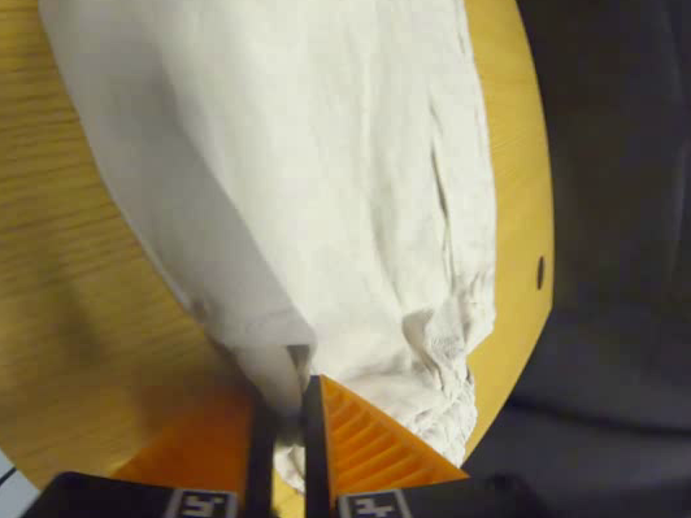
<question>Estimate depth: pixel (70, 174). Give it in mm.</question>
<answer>Roughly 90 mm</answer>
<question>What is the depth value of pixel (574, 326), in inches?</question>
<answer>Roughly 27.2 in</answer>
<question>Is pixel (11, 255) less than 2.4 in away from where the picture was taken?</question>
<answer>No</answer>
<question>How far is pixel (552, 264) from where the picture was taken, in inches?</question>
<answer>Roughly 26.7 in</answer>
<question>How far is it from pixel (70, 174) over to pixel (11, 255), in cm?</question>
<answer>Roughly 3.0 cm</answer>
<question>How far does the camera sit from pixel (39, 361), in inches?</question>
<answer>Roughly 3.4 in</answer>
